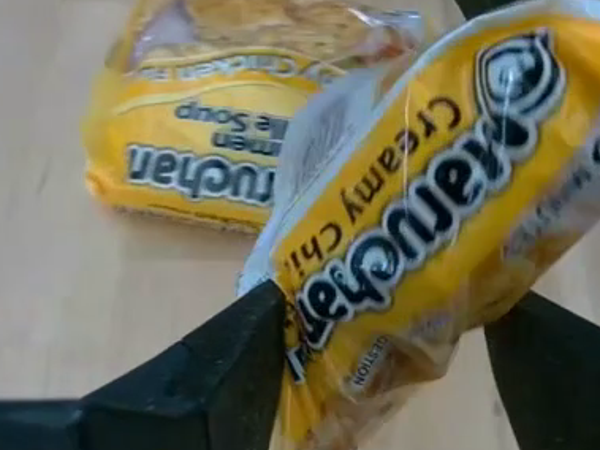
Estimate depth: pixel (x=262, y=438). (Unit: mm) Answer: 85 millimetres
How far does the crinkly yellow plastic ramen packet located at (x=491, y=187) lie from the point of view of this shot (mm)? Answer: 69 millimetres
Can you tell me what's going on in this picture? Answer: A dark gripper holds a yellow Maruchan packet up close to the camera, with another Maruchan noodle soup packet lying on a pale surface behind it.
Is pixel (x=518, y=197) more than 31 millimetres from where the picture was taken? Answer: yes
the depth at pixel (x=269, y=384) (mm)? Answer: 87 millimetres
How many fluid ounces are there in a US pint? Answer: 16 fluid ounces.
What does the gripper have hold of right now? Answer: A yellow Maruchan Creamy Chicken packet.
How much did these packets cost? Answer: I can't tell the price from the photo.
